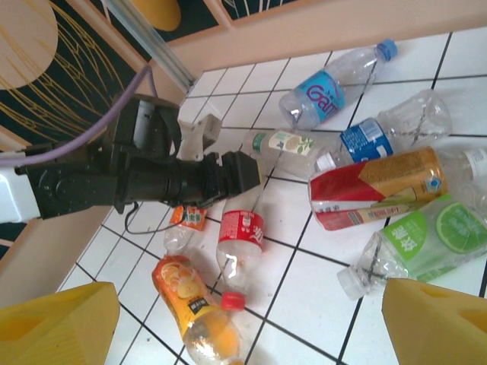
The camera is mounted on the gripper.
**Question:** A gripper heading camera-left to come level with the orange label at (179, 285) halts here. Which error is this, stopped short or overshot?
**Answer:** Stopped short

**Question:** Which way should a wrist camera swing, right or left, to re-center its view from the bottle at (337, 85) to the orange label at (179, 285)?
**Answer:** Left

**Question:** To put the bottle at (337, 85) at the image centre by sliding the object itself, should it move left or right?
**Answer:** Left

